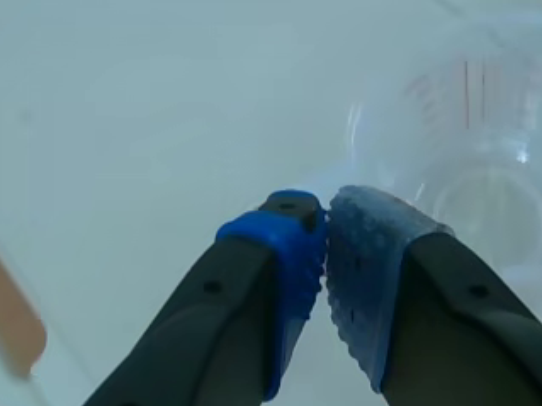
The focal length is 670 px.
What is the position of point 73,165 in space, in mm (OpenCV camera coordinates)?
(-101, -19, 340)

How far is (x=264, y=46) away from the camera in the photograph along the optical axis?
350 mm

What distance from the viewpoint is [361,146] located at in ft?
1.030

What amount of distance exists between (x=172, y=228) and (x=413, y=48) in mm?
148

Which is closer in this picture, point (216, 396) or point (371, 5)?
point (216, 396)

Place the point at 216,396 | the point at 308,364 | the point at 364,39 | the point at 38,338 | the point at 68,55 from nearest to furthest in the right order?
the point at 216,396 → the point at 308,364 → the point at 38,338 → the point at 364,39 → the point at 68,55

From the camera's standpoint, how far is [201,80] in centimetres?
34.8

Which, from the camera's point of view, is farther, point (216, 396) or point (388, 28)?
point (388, 28)

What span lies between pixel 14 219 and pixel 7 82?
8.9 centimetres

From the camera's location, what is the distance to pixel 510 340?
0.076m

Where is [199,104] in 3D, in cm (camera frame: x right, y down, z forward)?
(-3.7, -5.1, 34.2)

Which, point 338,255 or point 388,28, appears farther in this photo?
point 388,28

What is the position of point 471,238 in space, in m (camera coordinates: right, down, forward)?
(0.084, 0.015, 0.283)

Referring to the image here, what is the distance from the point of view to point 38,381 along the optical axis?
0.293 metres

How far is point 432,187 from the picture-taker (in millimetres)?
297

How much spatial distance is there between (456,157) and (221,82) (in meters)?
0.124

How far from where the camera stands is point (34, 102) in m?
0.363

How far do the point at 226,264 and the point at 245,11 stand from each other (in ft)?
0.951

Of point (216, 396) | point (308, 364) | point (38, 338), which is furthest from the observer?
point (38, 338)

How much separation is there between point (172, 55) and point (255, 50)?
4.6 cm

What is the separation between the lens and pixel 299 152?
319 mm

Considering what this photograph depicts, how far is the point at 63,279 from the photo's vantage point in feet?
1.027
